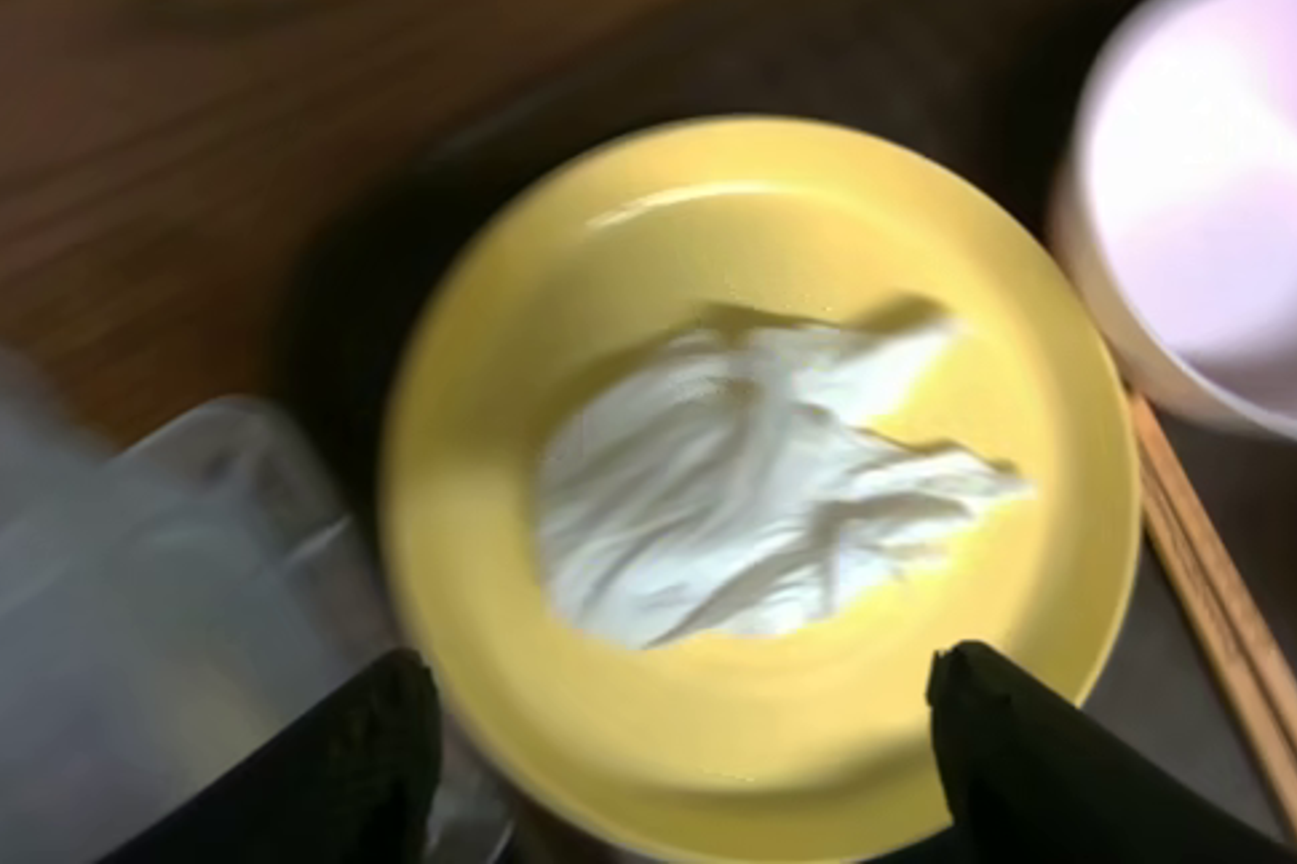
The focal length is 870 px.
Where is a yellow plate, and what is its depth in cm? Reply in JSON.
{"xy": [726, 747], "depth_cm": 21.6}
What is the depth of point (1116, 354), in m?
0.218
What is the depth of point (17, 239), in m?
0.245
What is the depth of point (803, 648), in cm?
22.2
